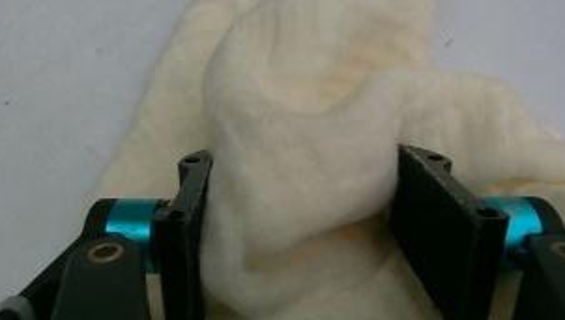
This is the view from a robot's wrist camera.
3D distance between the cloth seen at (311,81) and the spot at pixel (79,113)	8.4 cm.
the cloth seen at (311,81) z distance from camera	11.8 cm.
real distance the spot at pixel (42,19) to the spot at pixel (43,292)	14.0 cm.
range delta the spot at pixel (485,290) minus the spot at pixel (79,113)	-6.9 cm.
